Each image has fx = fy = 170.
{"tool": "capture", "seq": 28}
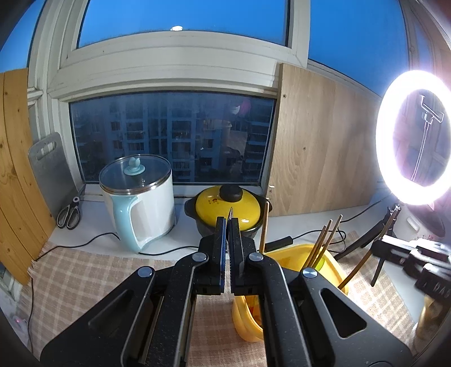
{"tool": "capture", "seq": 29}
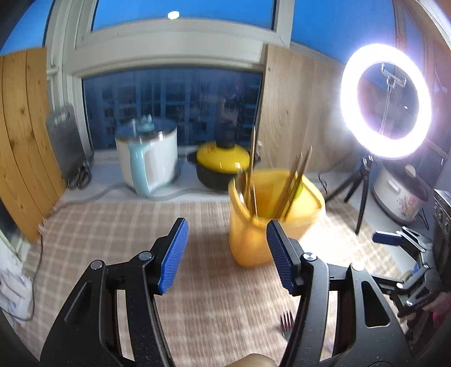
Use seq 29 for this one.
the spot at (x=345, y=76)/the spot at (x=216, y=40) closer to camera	The spot at (x=345, y=76)
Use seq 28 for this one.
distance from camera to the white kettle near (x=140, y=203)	0.29 meters
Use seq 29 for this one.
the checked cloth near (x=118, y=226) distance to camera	0.32 meters
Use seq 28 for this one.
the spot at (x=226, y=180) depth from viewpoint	0.55 meters
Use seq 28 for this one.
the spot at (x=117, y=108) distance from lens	0.39 meters
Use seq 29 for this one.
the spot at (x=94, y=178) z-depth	0.43 meters
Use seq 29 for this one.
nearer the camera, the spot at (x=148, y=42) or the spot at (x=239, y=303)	The spot at (x=239, y=303)
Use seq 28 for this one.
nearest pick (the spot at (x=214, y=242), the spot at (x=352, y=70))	The spot at (x=214, y=242)
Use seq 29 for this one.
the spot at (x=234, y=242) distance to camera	0.28 meters
